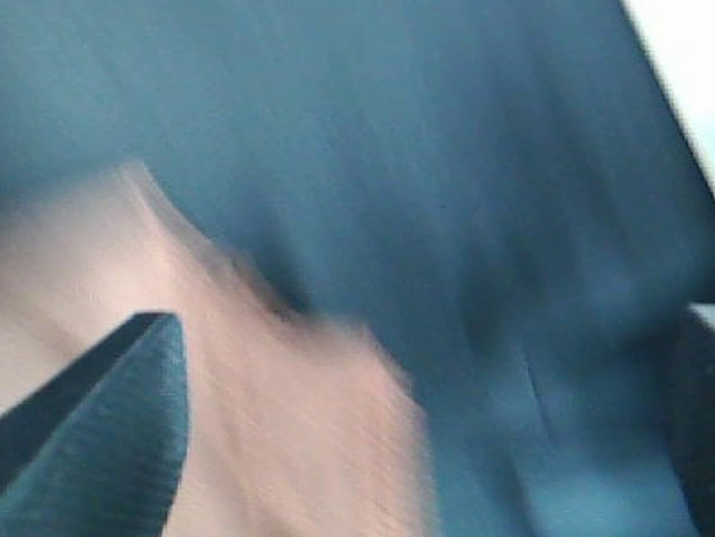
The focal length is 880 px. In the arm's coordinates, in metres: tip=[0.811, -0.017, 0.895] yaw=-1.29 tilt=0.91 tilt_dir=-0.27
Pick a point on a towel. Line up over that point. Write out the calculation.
Towel: pixel (297, 422)
Going straight down, the gripper lands at: (86, 434)
Gap right in the image ≈ 0.062 m
Gap up in the image ≈ 0.005 m
Image right, in the arm's axes = (cos(yaw), sin(yaw)) = (cos(-1.29), sin(-1.29)) = (0.277, -0.961)
Image up, in the arm's axes = (-sin(yaw), cos(yaw)) = (0.961, 0.277)
Move = gap right · image right + gap up · image up = 0.062 · (0.277, -0.961) + 0.005 · (0.961, 0.277) = (0.022, -0.058) m
New position = tip + move = (0.811, -0.017) + (0.022, -0.058) = (0.833, -0.075) m
Length of the move = √(0.022² + (-0.058)²) = 0.062 m
Lined up before moving (within 0.02 m)? 0.062 ≥ 0.02, so no
